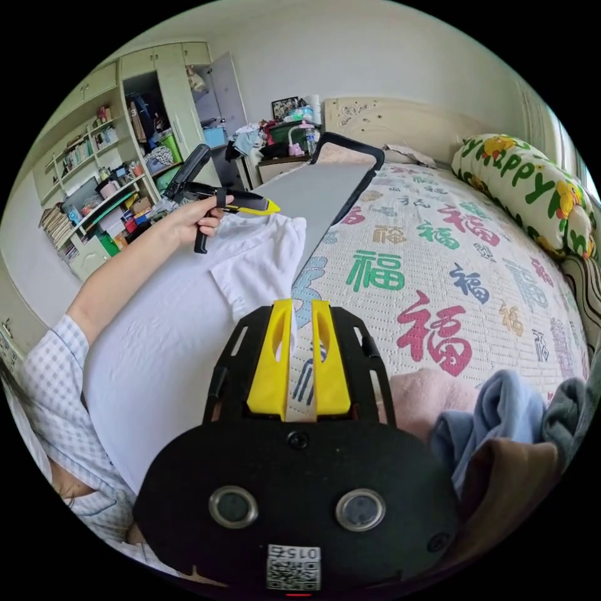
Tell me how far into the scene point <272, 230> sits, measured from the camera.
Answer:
0.426 m
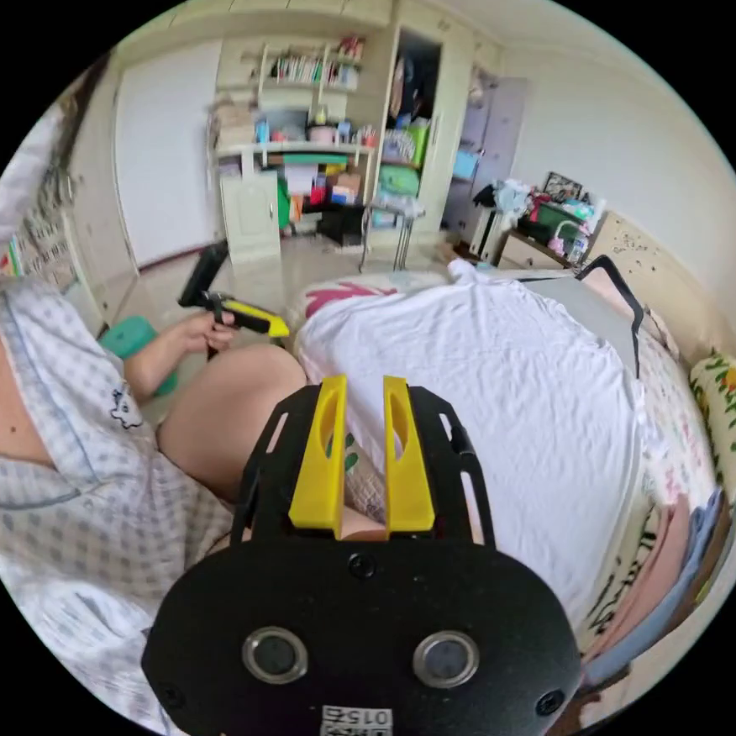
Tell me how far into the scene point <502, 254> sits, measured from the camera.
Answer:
1.811 m
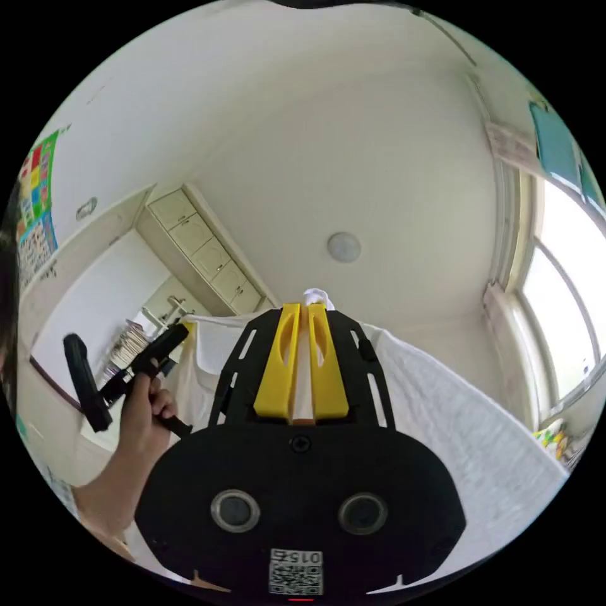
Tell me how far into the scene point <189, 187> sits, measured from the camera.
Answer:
1.922 m
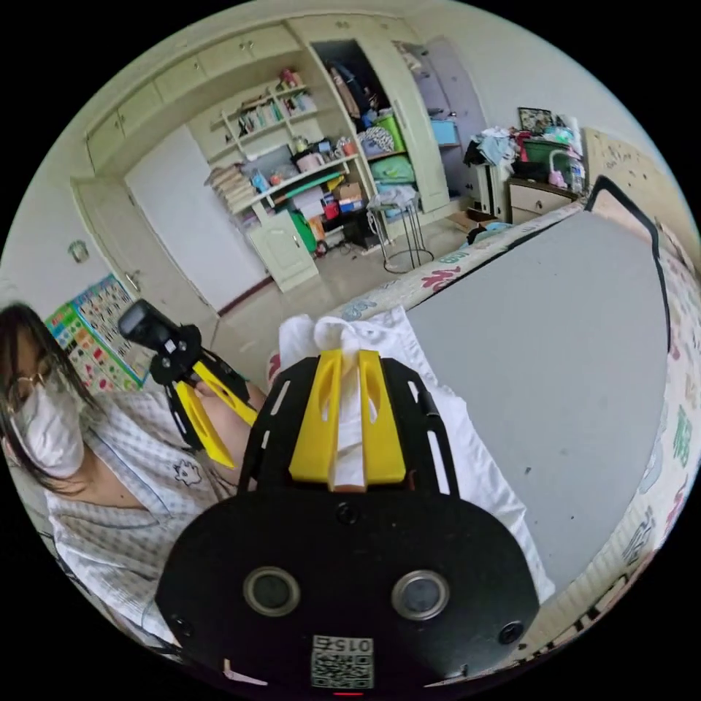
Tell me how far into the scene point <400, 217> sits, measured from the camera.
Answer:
1.930 m
